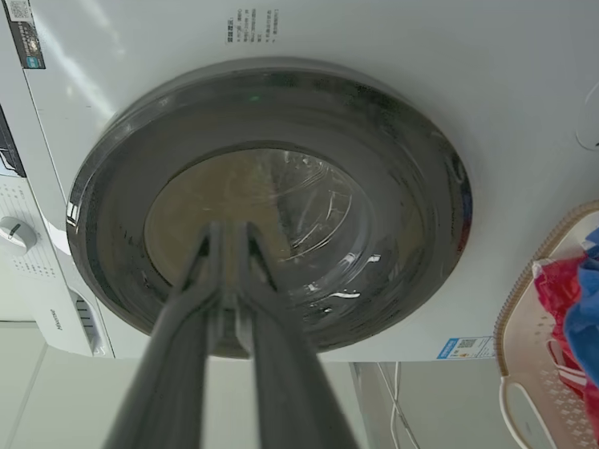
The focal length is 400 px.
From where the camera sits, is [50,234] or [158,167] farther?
[50,234]

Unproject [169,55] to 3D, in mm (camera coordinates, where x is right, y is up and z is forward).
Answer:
(-122, 161, 357)

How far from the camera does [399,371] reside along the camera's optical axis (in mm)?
1325

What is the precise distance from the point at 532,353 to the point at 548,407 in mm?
69

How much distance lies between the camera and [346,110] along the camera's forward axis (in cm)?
37.6

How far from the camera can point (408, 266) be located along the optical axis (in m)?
0.548

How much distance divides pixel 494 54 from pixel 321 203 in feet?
0.806

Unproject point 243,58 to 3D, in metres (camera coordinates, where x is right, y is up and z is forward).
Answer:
(-0.053, 0.158, 0.369)

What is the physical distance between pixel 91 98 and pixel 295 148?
218 mm

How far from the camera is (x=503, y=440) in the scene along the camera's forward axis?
0.849m

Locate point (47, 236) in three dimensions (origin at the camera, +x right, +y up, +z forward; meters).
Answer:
(-0.340, -0.018, 0.487)

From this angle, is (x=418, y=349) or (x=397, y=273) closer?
(x=397, y=273)

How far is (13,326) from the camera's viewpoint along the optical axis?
1.556 meters

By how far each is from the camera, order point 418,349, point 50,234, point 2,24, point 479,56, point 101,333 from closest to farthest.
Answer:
point 2,24, point 479,56, point 50,234, point 101,333, point 418,349

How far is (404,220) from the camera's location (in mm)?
496

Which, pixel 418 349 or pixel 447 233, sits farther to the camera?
pixel 418 349

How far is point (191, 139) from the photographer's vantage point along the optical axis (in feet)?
1.247

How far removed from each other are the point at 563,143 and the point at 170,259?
1.633 feet

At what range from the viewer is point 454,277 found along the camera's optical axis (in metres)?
0.628

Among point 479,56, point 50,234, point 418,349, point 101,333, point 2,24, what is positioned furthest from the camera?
point 418,349

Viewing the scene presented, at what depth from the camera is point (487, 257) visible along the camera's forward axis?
612mm

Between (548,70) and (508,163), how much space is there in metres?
0.108

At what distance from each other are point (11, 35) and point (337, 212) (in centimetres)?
42.5
